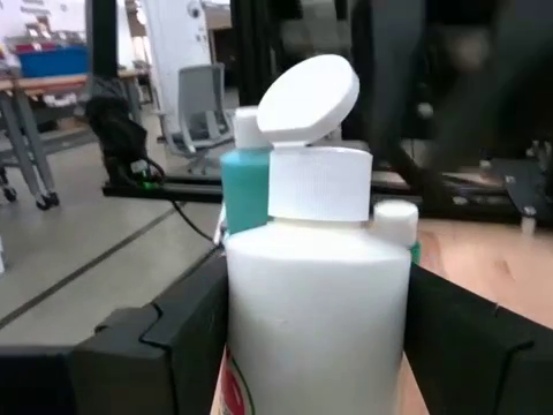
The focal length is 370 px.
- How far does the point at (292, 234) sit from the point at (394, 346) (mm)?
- ~36 mm.
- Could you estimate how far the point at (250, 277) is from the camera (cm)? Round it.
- ~9 cm.
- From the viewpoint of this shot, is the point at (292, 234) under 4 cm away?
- Nope.
